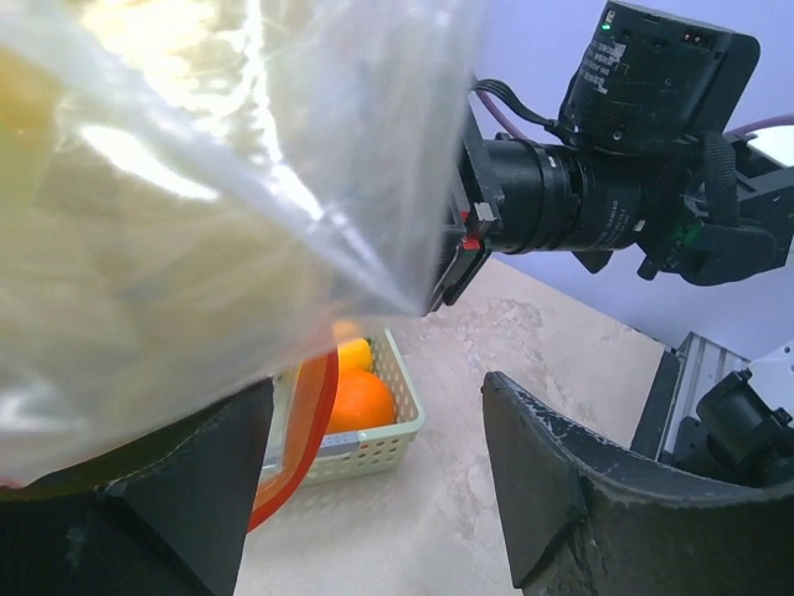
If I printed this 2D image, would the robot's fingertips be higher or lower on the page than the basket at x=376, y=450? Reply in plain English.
In the 2D image, the robot's fingertips appear higher than the basket at x=376, y=450.
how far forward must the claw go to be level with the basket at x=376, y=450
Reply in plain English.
Looking down the gripper's axis, the fingertips are behind the basket at x=376, y=450 by 109 mm.
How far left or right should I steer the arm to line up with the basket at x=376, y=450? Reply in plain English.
Compared with the fingertips, the basket at x=376, y=450 sits off to the side by 15 mm left.
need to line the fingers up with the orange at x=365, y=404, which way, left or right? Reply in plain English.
In the photo, the orange at x=365, y=404 is found to the left of the gripper.
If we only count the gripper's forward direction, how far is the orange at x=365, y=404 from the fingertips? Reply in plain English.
In the gripper's forward direction, the gap from the tips to the orange at x=365, y=404 measures 147 mm.
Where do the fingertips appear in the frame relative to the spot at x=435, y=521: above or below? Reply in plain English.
The fingertips appear above the spot at x=435, y=521 in the frame.
